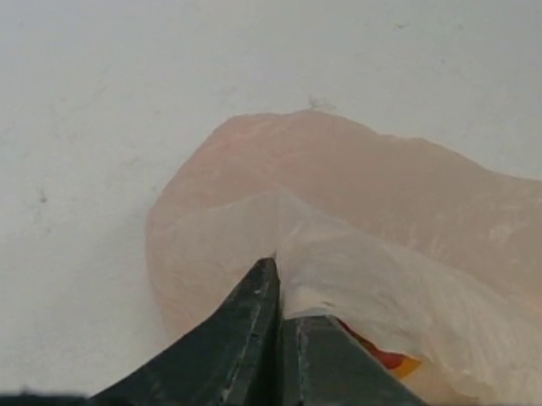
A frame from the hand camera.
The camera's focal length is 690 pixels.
**Question:** What distance is point x=117, y=54 from the camera at?
**Answer:** 48.3 cm

**Question:** What distance is point x=323, y=33 from the camera at?
**Answer:** 51.1 cm

**Question:** What distance is point x=78, y=16 from the camera at?
**Answer:** 49.3 cm

**Question:** What distance is point x=86, y=206 from the camera at?
**Answer:** 43.2 cm

**Question:** What distance is point x=220, y=89 from the camera at?
**Answer:** 48.1 cm

**Question:** What distance is point x=242, y=22 from the camera at?
**Answer:** 50.7 cm

**Question:** How far back from the lens is point x=54, y=264?
**Answer:** 41.4 cm

